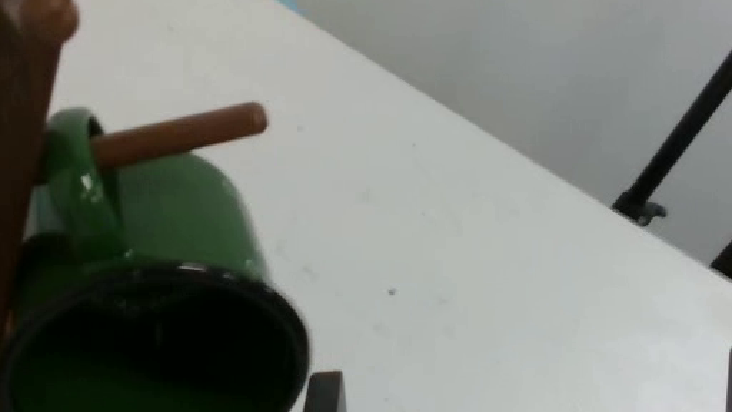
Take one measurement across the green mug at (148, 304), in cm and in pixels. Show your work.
Physical size ≈ 8.4 cm
Edge pixels: (18, 277), (306, 337)
Size in the image = sqrt((306 - 18)^2 + (337 - 277)^2) = 294 px
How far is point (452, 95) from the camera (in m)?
1.074
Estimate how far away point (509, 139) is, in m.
1.092
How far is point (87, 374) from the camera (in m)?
0.294
